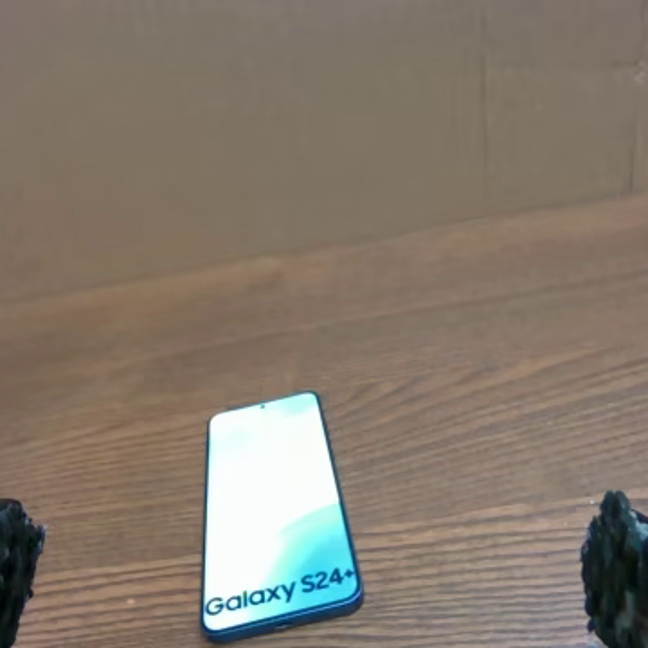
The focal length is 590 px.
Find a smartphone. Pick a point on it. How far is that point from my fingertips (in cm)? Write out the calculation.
Where the fingertips would meet: pixel (311, 532), depth ≈ 9.5 cm
Smartphone: pixel (278, 564), depth ≈ 28.2 cm
Forward = object depth - fingertip depth = 28.2 - 9.5 = 18.7 cm
Right of the fingertips ≈ -1.8 cm
Down from the fingertips ≈ 8.2 cm
Distance = √(forward² + right² + down²) = √(18.7² + (-1.8)² + 8.2²) = 20.5 cm
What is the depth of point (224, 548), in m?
0.30
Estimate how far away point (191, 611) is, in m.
0.28
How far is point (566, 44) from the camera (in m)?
0.54
